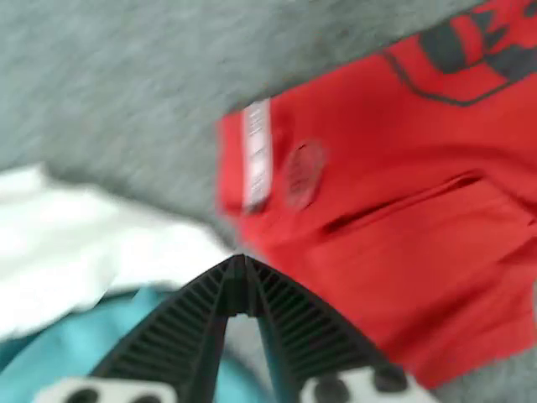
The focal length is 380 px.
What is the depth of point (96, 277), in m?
0.190
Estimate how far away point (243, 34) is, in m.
0.217
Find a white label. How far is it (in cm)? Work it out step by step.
Pixel: (256, 155)
Endpoints: (256, 102), (258, 210)
Size in pixels = √((258 − 256)² + (210 − 102)²) = 108 px
Physical size ≈ 5.7 cm
Distance = focal length × physical size / size in pixels = 380 × 5.7 / 108 = 20.1 cm
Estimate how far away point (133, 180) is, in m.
0.227
